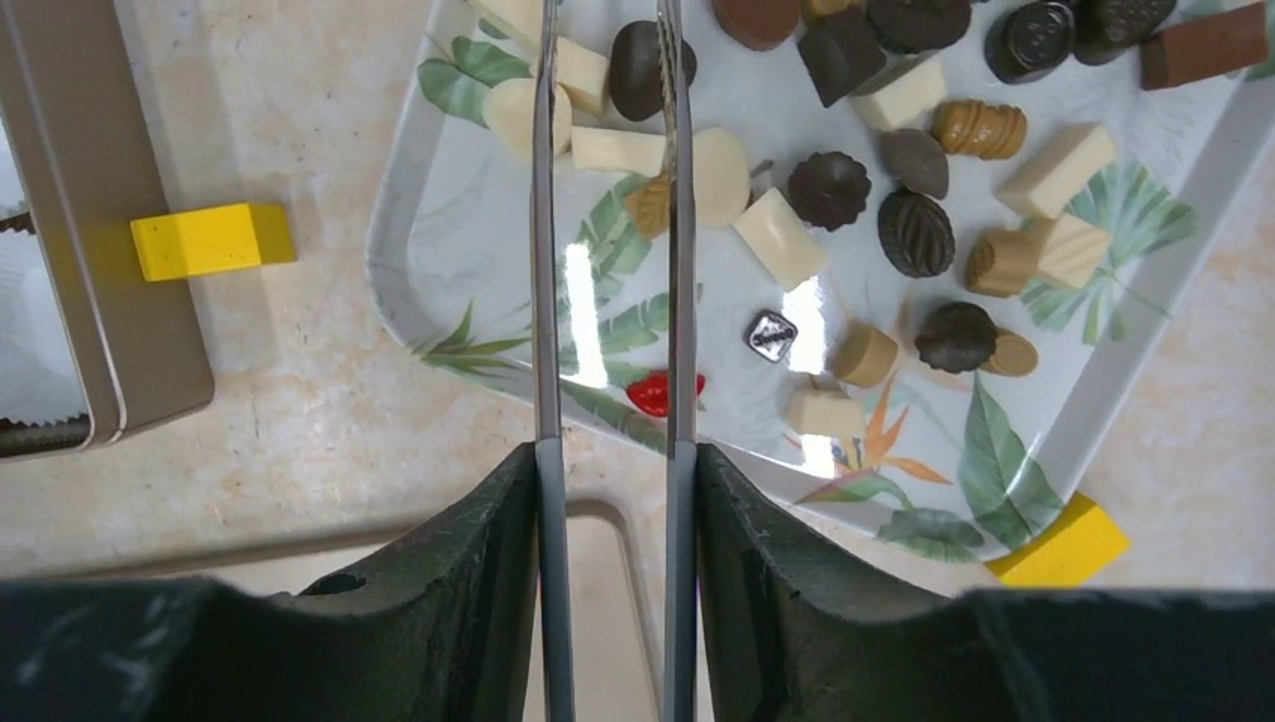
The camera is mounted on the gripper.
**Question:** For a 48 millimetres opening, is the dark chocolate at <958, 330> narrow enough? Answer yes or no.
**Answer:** yes

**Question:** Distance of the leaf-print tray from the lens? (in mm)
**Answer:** approx. 284 millimetres

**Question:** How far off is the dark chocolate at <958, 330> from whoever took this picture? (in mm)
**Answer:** approx. 247 millimetres

